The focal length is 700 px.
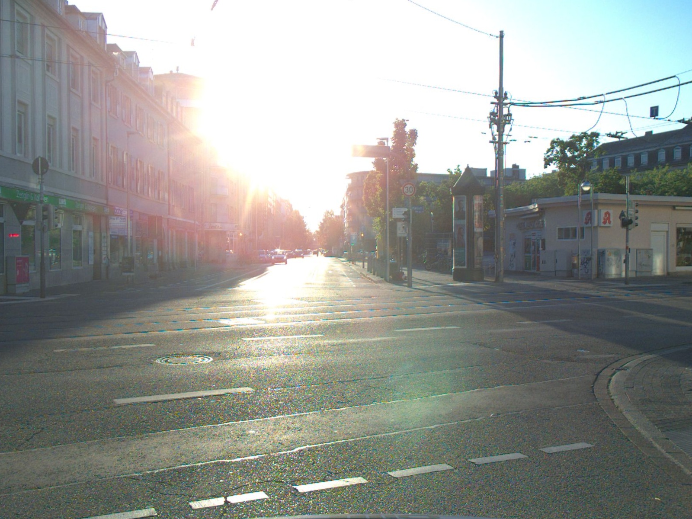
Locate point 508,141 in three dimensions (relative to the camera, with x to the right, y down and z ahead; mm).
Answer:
(7462, -5169, 32077)

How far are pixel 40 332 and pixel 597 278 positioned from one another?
24406mm

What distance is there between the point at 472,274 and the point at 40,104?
20.6 m

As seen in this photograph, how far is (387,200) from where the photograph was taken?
39.3 m

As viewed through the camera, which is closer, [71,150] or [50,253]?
[50,253]

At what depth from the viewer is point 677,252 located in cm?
3746

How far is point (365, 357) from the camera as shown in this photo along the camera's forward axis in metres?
9.82

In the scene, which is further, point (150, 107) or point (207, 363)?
point (150, 107)

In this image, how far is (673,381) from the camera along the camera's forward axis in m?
8.11

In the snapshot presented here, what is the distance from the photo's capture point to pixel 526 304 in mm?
18558

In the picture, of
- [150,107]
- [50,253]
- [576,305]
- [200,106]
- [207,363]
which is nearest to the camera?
[207,363]

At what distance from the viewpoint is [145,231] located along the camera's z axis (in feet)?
150

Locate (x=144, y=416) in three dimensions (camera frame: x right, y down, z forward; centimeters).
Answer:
(-184, 137, 640)

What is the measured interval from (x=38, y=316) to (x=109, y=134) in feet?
78.1

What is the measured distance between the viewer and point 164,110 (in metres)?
49.7

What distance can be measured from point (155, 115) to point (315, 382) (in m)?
44.1

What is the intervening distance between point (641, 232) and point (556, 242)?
425cm

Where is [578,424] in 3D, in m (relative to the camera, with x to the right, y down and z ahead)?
(2.09, 1.41, 6.26)

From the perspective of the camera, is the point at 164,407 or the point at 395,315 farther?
the point at 395,315

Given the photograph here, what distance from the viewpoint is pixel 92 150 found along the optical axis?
3521cm

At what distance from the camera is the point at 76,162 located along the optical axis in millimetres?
33694

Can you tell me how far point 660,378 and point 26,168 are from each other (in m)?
25.5

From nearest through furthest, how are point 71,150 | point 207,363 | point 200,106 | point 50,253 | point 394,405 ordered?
point 394,405
point 207,363
point 50,253
point 71,150
point 200,106
